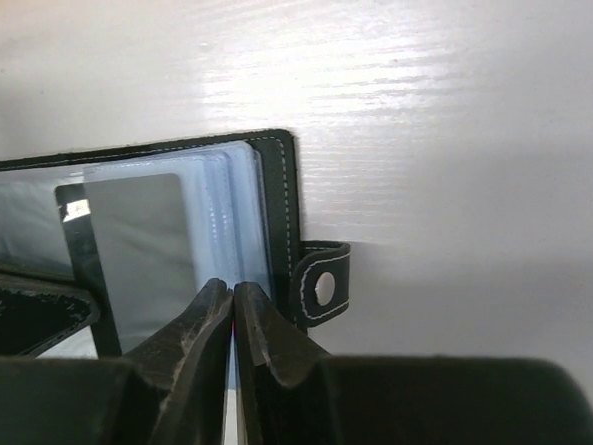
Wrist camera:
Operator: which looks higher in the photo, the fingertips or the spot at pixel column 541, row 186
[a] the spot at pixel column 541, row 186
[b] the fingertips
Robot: a
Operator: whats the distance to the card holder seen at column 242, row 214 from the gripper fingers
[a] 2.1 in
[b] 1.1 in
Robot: b
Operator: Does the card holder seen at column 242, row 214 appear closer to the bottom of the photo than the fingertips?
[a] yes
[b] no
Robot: b
